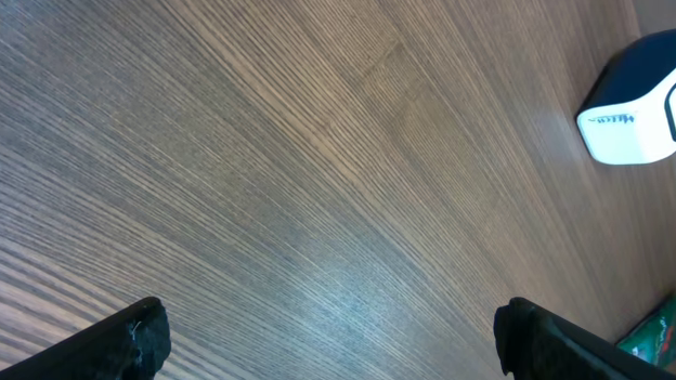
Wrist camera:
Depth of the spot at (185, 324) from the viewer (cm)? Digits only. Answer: 19.1
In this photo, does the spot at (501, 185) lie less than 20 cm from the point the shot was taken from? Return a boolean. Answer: false
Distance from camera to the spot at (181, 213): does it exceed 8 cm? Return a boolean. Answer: true
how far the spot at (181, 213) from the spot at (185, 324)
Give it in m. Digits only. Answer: 0.062
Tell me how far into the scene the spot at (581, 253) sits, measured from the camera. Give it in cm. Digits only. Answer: 41.3
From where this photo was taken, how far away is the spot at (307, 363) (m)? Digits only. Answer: 0.237
